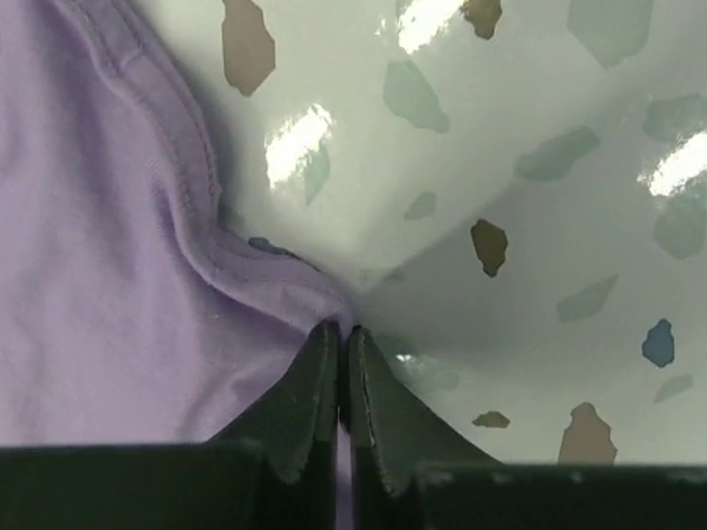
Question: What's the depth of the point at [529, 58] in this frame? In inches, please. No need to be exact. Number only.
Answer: 5

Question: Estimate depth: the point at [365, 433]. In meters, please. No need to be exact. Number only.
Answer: 0.09

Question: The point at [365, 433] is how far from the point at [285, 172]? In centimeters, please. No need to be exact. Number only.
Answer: 7

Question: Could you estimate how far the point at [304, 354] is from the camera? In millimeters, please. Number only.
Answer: 125

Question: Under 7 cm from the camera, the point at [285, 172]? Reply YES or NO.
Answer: NO

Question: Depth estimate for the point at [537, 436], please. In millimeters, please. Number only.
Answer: 147

